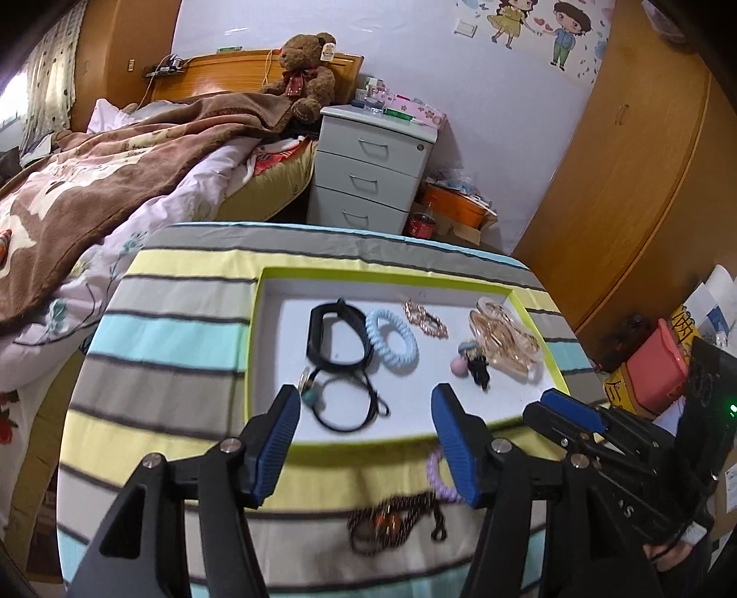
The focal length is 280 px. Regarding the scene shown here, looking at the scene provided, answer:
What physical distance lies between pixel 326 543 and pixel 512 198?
1.524 meters

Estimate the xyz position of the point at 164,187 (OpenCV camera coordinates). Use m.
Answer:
(-0.431, -0.279, 0.452)

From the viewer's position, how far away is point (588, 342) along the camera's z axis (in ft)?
2.245

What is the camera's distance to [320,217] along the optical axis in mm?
1067

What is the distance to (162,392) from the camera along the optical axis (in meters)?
0.165

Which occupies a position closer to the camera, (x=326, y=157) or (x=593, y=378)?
(x=593, y=378)

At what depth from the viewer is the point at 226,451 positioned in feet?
0.233

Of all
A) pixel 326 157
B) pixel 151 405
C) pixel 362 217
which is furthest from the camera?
pixel 362 217

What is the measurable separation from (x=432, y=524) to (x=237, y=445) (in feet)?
0.504

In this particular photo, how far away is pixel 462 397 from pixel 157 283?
0.310m

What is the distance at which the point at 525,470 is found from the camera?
62 mm

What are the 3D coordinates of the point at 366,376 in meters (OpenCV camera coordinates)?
(0.002, 0.045, 0.208)

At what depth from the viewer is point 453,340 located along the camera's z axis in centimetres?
26.9

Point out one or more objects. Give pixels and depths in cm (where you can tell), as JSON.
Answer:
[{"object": "black cord tie", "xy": [346, 400]}, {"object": "gold brooch", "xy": [424, 318], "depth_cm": 27.6}, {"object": "purple spiral hair tie", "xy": [434, 474]}, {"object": "black band", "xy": [336, 335]}, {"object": "brown beaded necklace", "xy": [392, 525]}, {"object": "blue spiral hair tie", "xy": [392, 333]}]

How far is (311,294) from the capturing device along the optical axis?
0.857ft

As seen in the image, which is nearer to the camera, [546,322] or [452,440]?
[452,440]

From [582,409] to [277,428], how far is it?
0.201 metres

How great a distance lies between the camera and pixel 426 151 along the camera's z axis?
799mm
